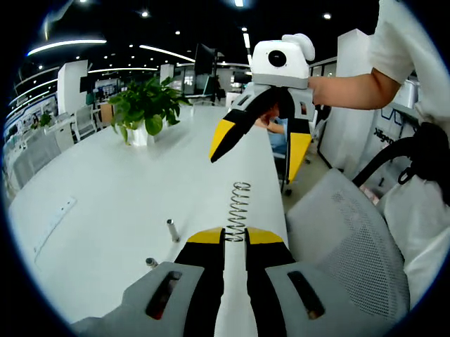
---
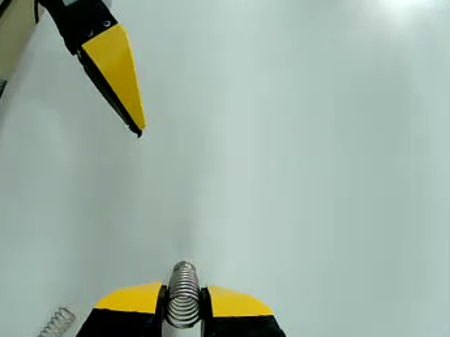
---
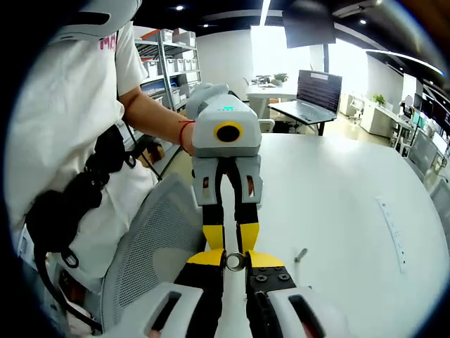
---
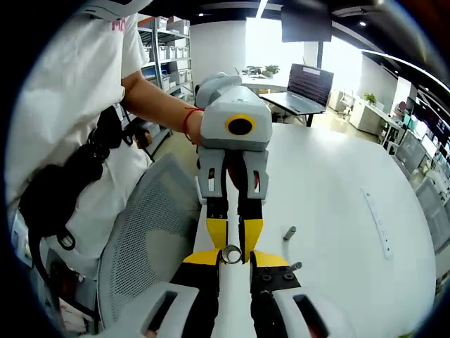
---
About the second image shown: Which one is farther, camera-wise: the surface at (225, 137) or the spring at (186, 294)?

The surface at (225, 137)

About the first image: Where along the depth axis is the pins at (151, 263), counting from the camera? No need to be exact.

~15 centimeters

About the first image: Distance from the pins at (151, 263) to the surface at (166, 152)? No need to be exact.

~46 centimeters

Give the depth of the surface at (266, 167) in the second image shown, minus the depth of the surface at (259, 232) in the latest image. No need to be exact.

9 centimeters

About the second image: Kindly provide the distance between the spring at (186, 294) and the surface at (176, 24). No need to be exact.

~25 centimeters

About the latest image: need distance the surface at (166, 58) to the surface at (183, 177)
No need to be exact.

~217 centimeters

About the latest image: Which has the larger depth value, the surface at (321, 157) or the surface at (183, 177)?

The surface at (321, 157)

